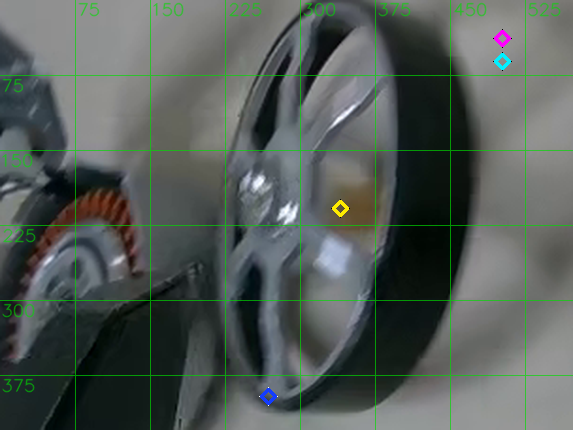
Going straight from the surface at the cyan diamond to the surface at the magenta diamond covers 0.5 centimetres.
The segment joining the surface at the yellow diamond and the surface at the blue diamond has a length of 3.9 centimetres.
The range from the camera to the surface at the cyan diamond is 14.7 centimetres.
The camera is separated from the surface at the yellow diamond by 14.4 centimetres.
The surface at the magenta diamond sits 14.8 centimetres from the camera.
